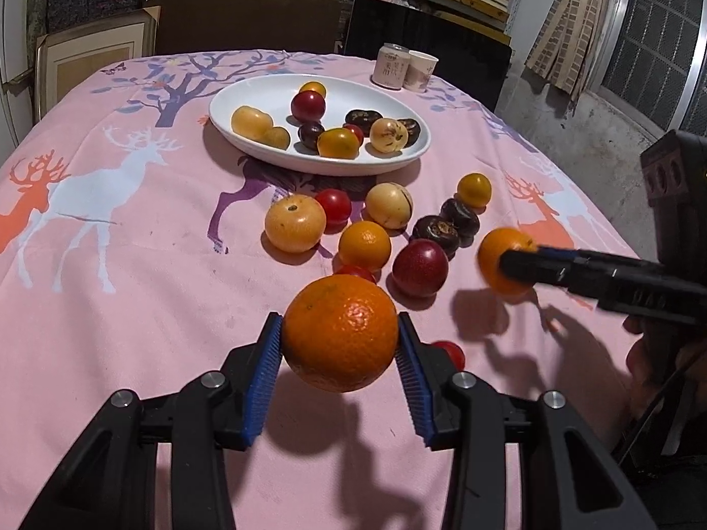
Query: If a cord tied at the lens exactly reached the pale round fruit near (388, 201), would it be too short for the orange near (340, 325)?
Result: No.
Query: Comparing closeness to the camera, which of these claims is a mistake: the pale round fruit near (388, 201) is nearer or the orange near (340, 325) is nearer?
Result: The pale round fruit is nearer.
